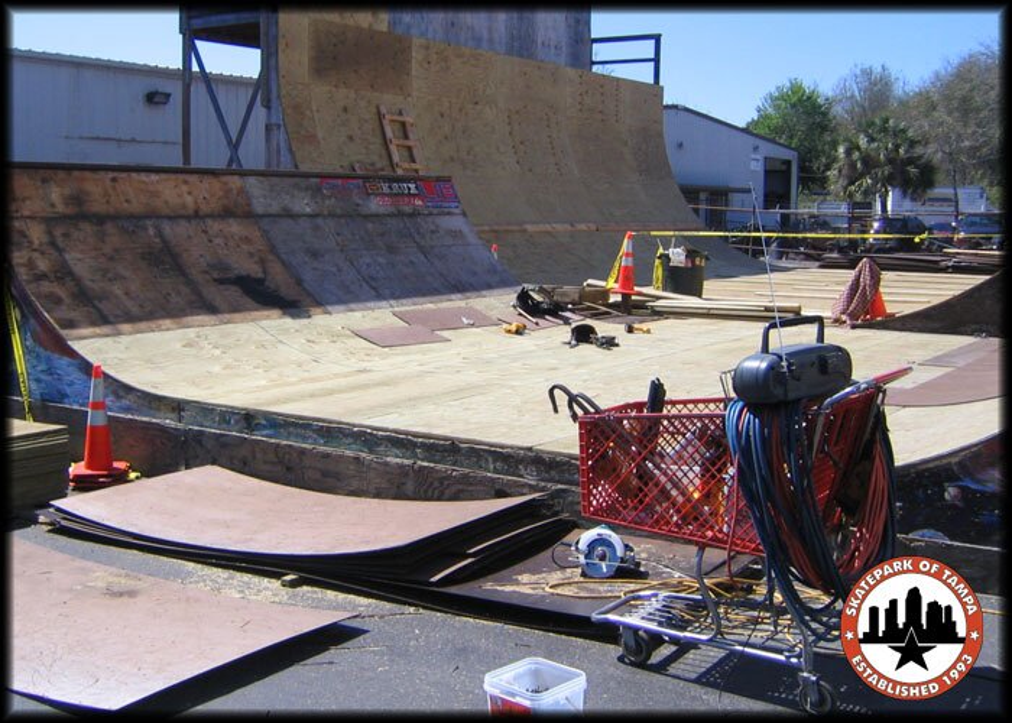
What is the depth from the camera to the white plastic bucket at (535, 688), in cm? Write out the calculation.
Opposite edges: (482, 686), (587, 683)
True size across the view ≈ 36.9 cm
Size in pixels = sqrt((587 - 482)^2 + (686 - 683)^2) = 105 px
Focal length ≈ 1010 px
Distance from the camera = focal length * true size / size in pixels = 1010 * 36.9 / 105 = 354.9 cm
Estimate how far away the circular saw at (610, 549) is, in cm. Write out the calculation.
Opposite edges: (574, 551), (635, 551)
True size across the view ≈ 31.3 cm
Size in pixels = 635 - 574 = 61 px
Distance from the camera = focal length * true size / size in pixels = 1010 * 31.3 / 61 = 518.2 cm
